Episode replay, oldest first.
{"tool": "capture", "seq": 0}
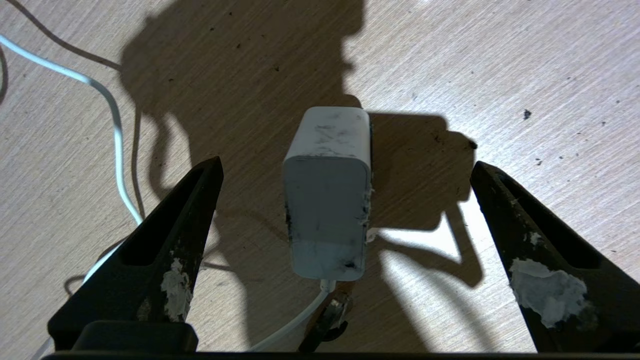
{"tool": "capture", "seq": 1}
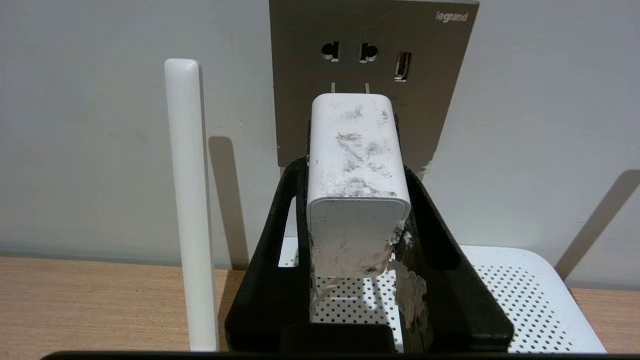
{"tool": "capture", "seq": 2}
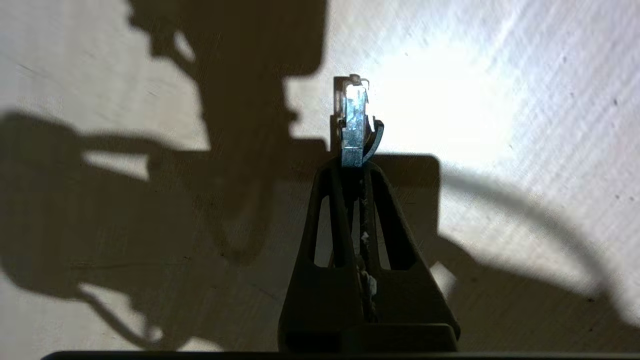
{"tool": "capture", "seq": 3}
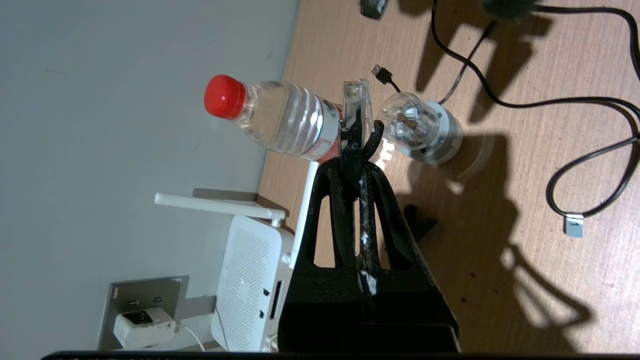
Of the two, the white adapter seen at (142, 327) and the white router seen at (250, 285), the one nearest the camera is the white adapter.
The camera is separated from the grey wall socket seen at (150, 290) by 43.9 cm.
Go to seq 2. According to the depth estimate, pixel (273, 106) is 11.7 cm from the camera.
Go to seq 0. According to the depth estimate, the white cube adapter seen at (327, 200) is 10.0 cm from the camera.
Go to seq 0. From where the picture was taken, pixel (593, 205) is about 14.4 cm away.
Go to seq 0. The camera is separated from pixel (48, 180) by 17.5 cm.
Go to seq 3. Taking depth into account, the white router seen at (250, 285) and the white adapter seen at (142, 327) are 14.1 cm apart.
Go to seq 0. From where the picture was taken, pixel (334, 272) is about 11.6 cm away.
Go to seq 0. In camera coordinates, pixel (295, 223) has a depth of 10.6 cm.
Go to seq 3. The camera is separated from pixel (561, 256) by 26.4 cm.
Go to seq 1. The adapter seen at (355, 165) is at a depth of 9.6 cm.
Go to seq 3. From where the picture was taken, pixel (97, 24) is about 36.9 cm away.
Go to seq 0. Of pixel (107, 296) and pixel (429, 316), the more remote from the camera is pixel (429, 316).
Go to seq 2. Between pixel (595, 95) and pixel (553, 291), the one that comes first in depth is pixel (595, 95).
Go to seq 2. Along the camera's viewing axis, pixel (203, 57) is 11.2 cm out.
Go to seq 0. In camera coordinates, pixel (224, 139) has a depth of 15.7 cm.
